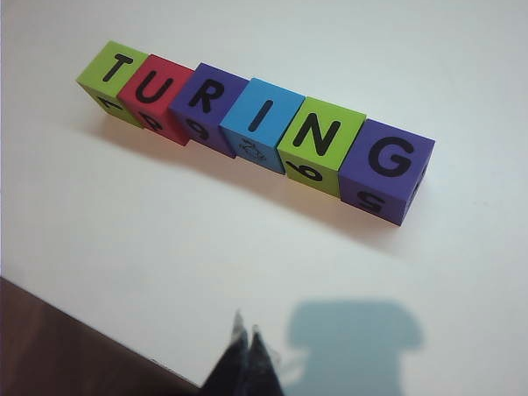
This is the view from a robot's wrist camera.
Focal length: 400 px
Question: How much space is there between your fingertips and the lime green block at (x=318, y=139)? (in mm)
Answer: 210

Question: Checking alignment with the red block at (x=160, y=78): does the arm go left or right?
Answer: left

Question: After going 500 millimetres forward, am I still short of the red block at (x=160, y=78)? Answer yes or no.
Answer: No

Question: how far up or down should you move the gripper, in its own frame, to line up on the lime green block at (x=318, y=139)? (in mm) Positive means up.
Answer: -42

